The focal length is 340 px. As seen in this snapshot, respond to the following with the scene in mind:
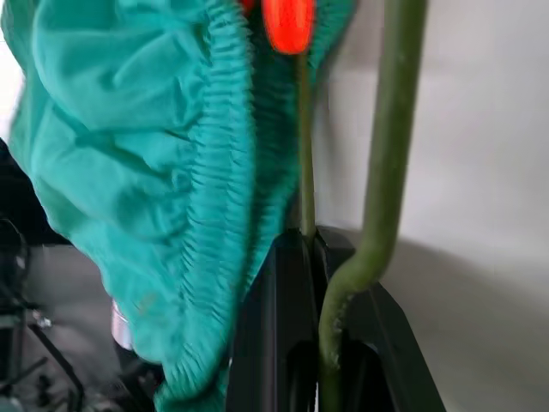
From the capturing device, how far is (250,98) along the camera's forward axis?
86mm

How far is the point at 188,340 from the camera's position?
96 mm

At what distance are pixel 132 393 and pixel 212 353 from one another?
0.739 feet

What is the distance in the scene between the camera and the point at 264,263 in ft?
0.249

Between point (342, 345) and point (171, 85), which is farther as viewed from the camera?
point (171, 85)

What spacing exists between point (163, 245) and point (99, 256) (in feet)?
0.142

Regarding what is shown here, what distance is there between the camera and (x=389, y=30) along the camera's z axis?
0.045m

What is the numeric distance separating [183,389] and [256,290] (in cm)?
4.8

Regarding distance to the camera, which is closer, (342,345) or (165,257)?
(342,345)

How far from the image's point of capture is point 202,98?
3.58 inches

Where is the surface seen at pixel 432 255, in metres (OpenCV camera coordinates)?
(0.039, 0.012, 0.081)

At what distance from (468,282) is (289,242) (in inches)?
1.66

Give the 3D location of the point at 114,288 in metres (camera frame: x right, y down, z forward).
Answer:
(-0.057, 0.030, 0.122)

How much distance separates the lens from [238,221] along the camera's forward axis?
92mm

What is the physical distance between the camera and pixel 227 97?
0.087 meters

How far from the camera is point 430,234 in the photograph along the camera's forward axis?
0.081m

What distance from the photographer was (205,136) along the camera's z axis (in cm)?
9.0

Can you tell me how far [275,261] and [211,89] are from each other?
1.91 inches

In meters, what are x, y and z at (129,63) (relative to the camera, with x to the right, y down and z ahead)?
(-0.041, -0.041, 0.096)

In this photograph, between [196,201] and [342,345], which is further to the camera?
[196,201]
